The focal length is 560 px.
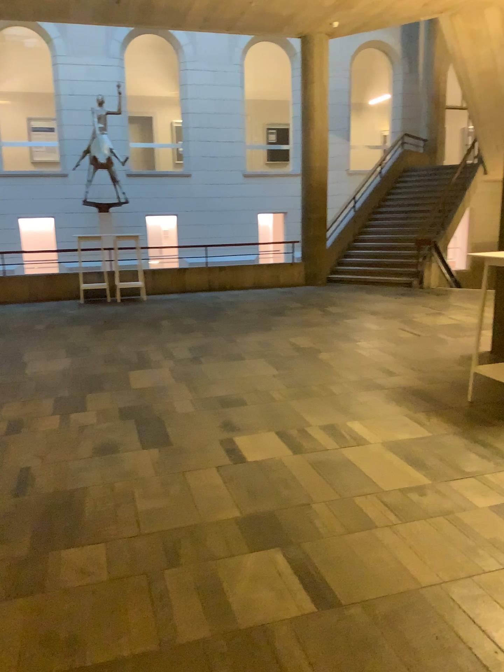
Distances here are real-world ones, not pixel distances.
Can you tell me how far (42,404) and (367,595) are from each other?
3.19m

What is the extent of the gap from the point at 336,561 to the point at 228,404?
2.19 metres

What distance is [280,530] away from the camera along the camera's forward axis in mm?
2711

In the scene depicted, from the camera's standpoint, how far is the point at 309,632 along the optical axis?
205cm

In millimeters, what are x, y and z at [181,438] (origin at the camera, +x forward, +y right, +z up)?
(3865, -484, -761)

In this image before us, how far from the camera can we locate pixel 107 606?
2.20 m

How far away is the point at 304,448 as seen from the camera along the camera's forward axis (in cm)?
364

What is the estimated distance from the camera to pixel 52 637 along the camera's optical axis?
6.68ft

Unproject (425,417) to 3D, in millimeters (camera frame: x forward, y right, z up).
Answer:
(4117, 1288, -656)

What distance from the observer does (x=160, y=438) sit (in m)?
3.87

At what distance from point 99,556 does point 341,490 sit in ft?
4.30

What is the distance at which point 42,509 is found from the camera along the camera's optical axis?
2938 millimetres

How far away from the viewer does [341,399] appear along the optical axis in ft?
15.0

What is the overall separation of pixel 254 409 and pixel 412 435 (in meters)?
1.23

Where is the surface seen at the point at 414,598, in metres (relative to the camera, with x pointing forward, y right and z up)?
(2.21, 0.65, -1.07)

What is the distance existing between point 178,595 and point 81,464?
144cm

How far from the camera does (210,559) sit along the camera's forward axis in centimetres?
249
